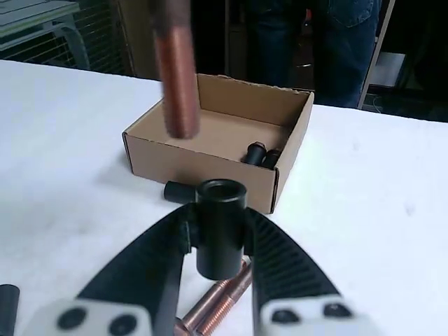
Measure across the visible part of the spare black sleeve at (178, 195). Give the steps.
True size ≈ 1.9 cm
Edges: (177, 203), (181, 183)
Size in pixels = √((181 − 177)² + (203 − 183)²) = 20 px
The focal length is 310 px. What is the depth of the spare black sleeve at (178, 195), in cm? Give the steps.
Depth = focal length × true size / size in pixels = 310 × 1.9 / 20 = 29.4 cm
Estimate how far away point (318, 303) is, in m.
0.080
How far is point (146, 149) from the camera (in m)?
0.299
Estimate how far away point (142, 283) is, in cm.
8.8
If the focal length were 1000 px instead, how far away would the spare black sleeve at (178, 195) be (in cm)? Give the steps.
Depth = focal length × true size / size in pixels = 1000 × 1.9 / 20 = 95.0 cm
